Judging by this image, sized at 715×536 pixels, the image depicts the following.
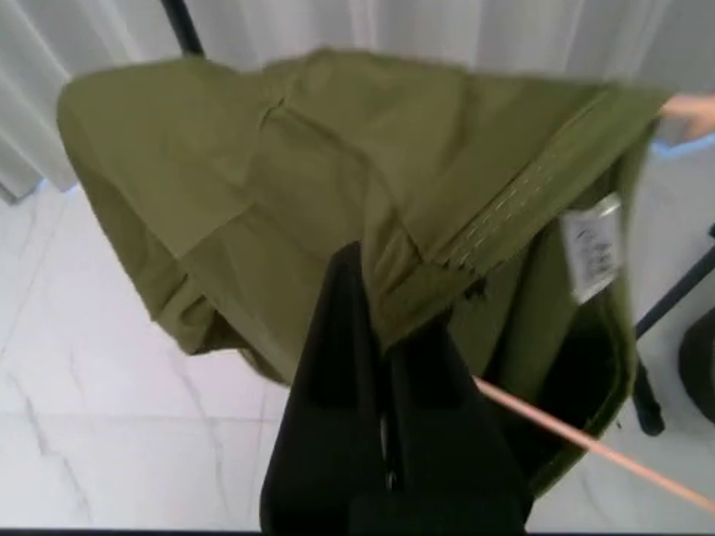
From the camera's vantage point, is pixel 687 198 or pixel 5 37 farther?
pixel 687 198

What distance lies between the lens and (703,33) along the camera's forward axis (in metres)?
1.160

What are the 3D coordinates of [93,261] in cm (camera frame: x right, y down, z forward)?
(-83.0, -2.1, 145.4)

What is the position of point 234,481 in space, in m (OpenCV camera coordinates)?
(-0.288, 0.500, 1.106)

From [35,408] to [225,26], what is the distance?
3.645ft

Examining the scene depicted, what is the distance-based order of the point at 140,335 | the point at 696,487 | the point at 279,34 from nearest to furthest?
the point at 696,487, the point at 279,34, the point at 140,335

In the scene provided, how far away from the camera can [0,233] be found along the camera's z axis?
1.542 m

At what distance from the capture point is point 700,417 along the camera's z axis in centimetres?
109.9

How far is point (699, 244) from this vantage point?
1.311 m

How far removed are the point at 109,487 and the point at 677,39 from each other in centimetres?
171.1

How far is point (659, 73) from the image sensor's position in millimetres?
1256

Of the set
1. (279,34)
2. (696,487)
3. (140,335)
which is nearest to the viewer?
(696,487)

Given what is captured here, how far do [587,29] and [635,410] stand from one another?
34.08 inches

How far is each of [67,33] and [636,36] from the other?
1.351 metres

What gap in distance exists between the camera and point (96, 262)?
4.769 feet

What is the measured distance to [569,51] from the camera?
1150mm

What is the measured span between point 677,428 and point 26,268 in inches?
71.82

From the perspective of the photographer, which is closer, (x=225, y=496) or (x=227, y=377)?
(x=225, y=496)

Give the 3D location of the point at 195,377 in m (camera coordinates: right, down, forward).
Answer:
(-0.427, 0.289, 1.245)

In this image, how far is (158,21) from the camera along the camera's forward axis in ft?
3.642

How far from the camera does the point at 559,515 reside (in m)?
1.023

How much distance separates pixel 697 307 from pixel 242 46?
1295mm
